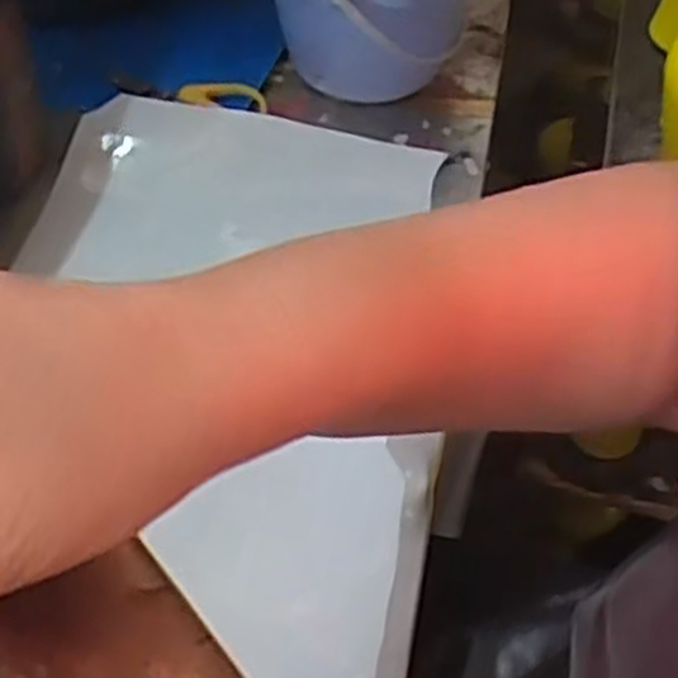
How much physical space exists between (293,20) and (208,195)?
0.128 m

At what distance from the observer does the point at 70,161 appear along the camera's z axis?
592 millimetres

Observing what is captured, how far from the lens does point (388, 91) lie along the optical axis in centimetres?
62.6

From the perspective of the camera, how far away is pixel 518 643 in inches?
16.86

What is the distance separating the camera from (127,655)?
196mm

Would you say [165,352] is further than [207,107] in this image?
No

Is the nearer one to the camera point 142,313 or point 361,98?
point 142,313

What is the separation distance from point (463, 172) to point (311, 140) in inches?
3.86

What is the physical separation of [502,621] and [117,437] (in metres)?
0.304

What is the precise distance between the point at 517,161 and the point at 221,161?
727mm

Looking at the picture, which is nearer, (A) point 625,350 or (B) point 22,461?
(B) point 22,461

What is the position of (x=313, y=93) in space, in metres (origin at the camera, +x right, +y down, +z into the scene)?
(-0.017, -0.169, 0.644)

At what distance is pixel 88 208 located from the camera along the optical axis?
602 mm

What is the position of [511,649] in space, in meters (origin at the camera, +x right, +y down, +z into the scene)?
(0.076, 0.136, 0.428)

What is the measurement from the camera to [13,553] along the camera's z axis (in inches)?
6.89

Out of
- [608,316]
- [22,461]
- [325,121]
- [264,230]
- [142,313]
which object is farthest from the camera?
[325,121]

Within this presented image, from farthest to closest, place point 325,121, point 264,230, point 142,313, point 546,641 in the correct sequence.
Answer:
1. point 325,121
2. point 264,230
3. point 546,641
4. point 142,313

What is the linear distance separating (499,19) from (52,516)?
61.3 cm

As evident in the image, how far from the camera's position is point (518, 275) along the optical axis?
0.904 feet

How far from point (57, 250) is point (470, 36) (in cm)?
33.2

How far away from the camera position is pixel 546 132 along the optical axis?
1.247m

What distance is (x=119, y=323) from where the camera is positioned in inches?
7.46

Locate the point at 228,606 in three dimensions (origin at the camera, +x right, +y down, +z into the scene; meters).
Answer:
(-0.048, 0.117, 0.424)
